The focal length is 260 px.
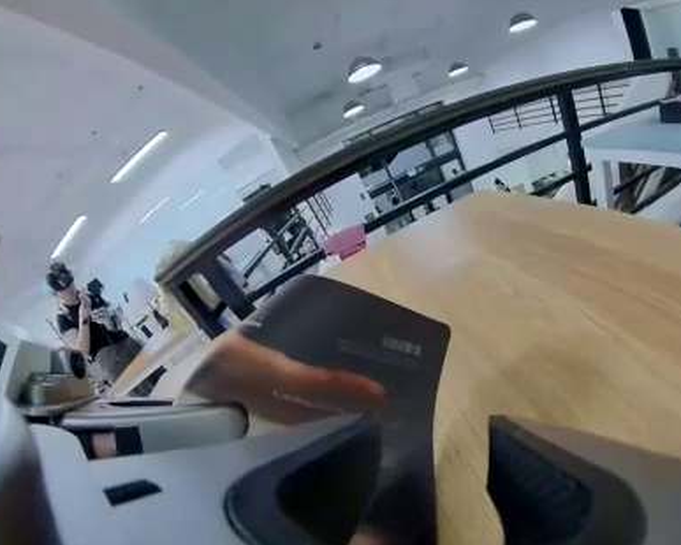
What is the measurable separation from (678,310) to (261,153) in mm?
5647

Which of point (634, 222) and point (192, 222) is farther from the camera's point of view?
point (192, 222)

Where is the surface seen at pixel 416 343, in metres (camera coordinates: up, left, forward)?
(-0.053, -0.054, 0.187)

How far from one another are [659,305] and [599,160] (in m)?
0.83

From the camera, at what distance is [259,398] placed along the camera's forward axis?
162mm

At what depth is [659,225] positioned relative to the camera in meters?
0.18

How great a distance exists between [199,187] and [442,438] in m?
5.86

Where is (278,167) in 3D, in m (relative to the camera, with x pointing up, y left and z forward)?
(1.914, 1.196, 5.000)

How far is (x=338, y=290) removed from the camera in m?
0.19

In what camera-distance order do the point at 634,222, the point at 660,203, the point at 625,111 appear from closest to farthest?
the point at 634,222, the point at 625,111, the point at 660,203

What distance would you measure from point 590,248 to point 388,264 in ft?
1.25

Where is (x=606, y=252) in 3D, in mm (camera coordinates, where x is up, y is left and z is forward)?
(31, -314, 214)

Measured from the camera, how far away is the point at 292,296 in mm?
187

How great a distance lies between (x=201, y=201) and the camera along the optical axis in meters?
5.13

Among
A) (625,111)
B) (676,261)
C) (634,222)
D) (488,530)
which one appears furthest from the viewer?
(625,111)

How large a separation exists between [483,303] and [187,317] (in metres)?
1.02

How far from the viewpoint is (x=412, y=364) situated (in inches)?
7.16

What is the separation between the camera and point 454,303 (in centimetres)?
31.7

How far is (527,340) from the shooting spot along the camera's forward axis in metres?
0.20

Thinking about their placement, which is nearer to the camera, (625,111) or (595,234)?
(595,234)

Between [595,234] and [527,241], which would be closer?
[595,234]

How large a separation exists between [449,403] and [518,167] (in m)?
7.22

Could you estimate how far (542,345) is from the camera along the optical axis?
0.610 feet
